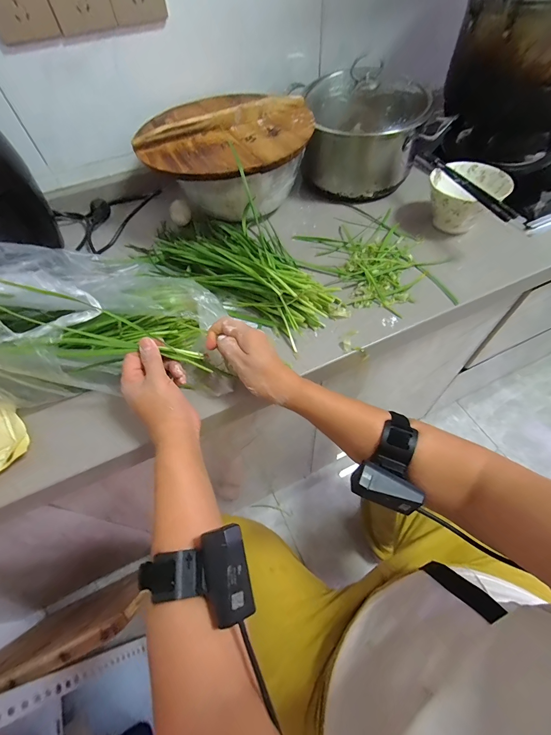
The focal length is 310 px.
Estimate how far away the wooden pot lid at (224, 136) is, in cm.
51.9
